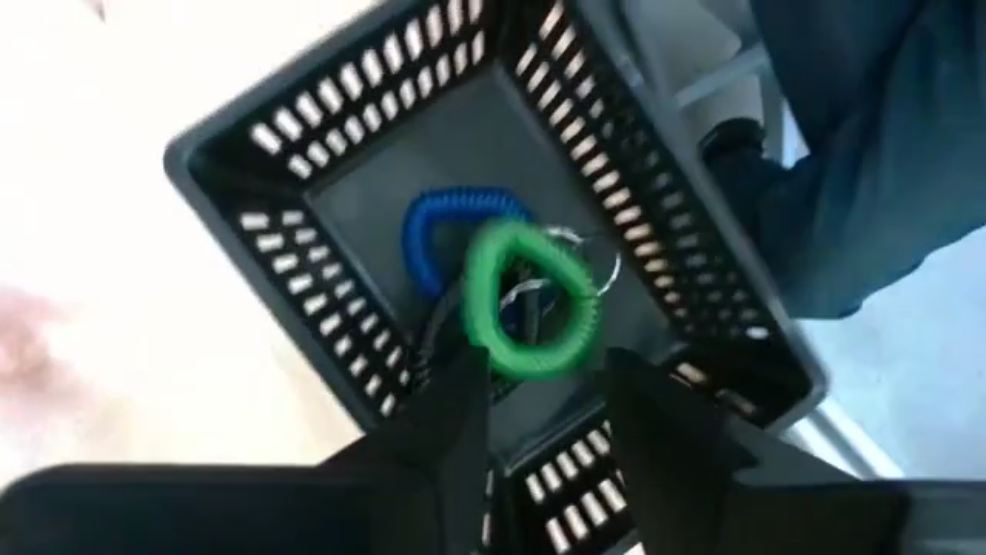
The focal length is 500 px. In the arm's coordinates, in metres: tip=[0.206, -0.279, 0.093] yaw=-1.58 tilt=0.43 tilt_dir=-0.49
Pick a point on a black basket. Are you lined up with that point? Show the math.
Black basket: pixel (532, 154)
Going straight down, the gripper lands at: (471, 335)
Error right in the picture ≈ 0.026 m
Error up in the picture ≈ 0.078 m
Picture right, in the arm's axes = (cos(yaw), sin(yaw)) = (cos(-1.58), sin(-1.58)) = (-0.009, -1.000)
Picture up, in the arm's axes = (-sin(yaw), cos(yaw)) = (1.000, -0.009)
Move = error right × picture right + error up × picture up = 0.026 × (-0.009, -1.000) + 0.078 × (1.000, -0.009) = (0.078, -0.027) m
New position = tip + move = (0.206, -0.279) + (0.078, -0.027) = (0.284, -0.306) m
Length of the move = √(0.078² + (-0.027)²) = 0.083 m
Lined up (within 0.02 m)? 0.083 ≥ 0.02, so no
